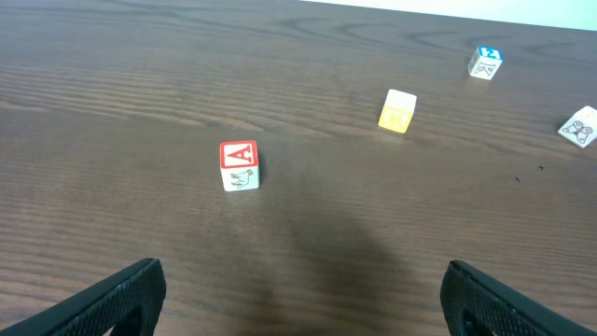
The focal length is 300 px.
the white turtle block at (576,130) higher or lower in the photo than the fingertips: higher
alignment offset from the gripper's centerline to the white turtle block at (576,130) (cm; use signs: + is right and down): 30.5, 3.5
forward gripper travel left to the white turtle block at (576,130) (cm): 24.6
